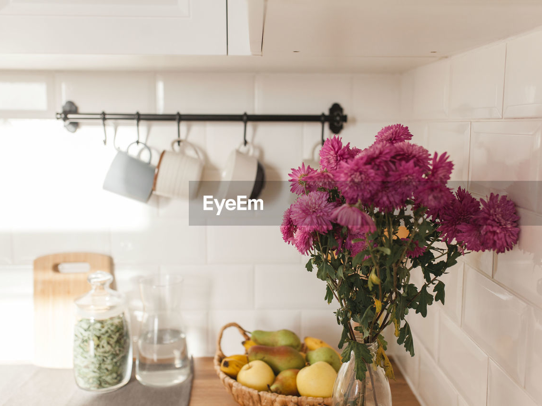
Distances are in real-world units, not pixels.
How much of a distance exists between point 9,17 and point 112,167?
0.37 metres

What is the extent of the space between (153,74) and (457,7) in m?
0.81

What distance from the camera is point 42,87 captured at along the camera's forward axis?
1.13 metres

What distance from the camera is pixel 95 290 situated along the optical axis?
1.08 m

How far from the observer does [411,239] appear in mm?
588

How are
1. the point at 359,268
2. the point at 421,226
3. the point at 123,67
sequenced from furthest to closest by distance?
1. the point at 123,67
2. the point at 359,268
3. the point at 421,226

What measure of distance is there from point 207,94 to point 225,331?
587 millimetres

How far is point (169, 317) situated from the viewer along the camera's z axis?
1.13m

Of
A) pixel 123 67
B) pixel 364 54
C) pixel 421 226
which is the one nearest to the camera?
pixel 421 226

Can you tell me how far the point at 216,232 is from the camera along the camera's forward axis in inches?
46.4

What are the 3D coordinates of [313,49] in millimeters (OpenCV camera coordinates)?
(69, -251, 778)

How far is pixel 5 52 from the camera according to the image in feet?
2.73

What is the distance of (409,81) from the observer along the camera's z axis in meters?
1.08

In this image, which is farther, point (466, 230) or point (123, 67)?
point (123, 67)

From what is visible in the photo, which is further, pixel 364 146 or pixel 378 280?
pixel 364 146

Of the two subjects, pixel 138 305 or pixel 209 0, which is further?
pixel 138 305

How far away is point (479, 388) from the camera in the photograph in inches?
28.2

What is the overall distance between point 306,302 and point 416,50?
674 mm

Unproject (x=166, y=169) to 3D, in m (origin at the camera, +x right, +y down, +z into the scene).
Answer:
(-0.23, -0.08, 1.08)

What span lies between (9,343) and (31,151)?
48 cm

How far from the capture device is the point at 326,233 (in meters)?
0.62

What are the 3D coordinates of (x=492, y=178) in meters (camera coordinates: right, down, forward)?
(0.31, -0.03, 0.66)

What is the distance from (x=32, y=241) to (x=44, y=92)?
0.36 metres
